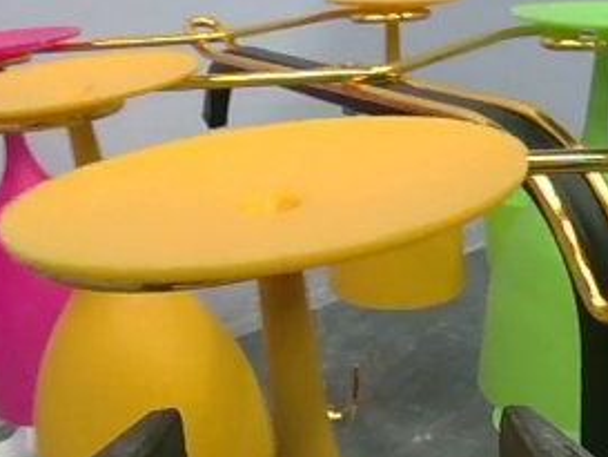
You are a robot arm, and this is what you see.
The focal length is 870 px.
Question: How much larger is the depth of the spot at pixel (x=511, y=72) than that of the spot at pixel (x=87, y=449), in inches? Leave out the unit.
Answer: 22.6

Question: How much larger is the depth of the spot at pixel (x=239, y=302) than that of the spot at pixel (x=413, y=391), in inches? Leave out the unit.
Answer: 4.1

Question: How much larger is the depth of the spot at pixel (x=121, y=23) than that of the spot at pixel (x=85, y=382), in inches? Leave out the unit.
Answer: 13.9

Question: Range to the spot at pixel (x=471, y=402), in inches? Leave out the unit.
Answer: 23.4

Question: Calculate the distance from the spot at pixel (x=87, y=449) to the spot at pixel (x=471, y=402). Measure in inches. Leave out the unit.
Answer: 15.1

